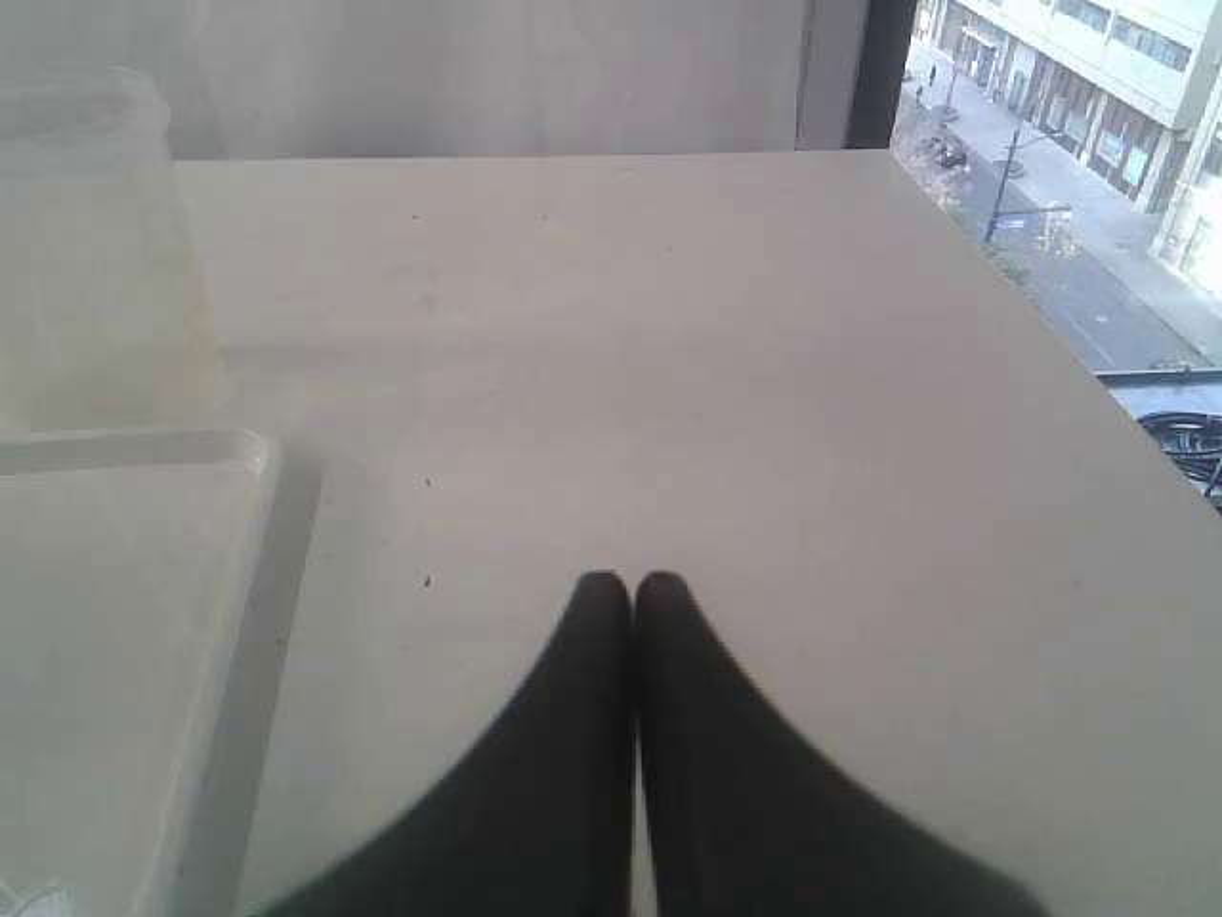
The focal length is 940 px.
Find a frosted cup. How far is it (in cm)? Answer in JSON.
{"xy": [86, 249], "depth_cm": 38.2}
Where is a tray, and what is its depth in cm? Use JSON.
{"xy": [119, 631], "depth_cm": 33.7}
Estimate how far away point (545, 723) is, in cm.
8.3
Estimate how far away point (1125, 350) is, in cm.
199.0
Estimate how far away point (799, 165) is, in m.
0.763
